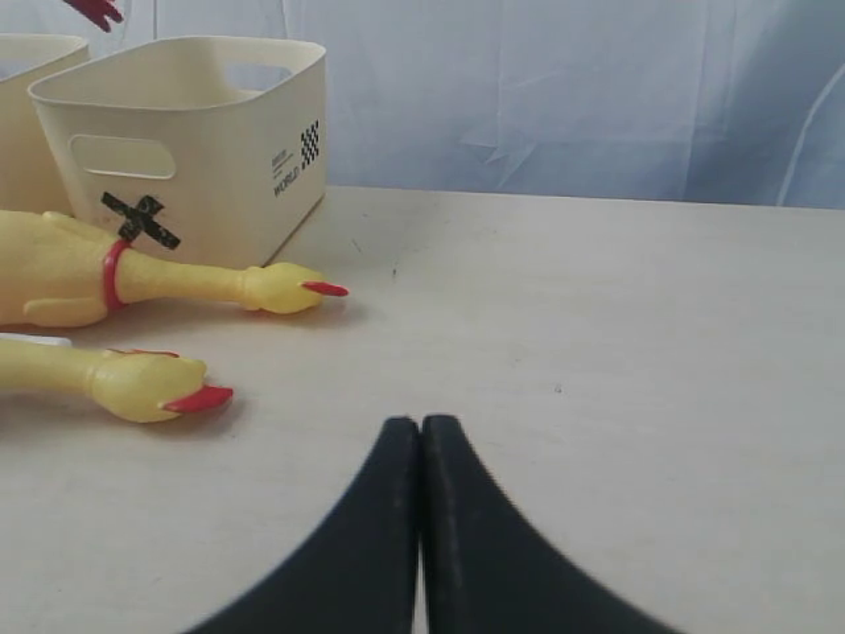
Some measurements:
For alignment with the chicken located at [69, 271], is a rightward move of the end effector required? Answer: No.
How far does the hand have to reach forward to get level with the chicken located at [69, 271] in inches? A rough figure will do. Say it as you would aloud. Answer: Thirteen inches.
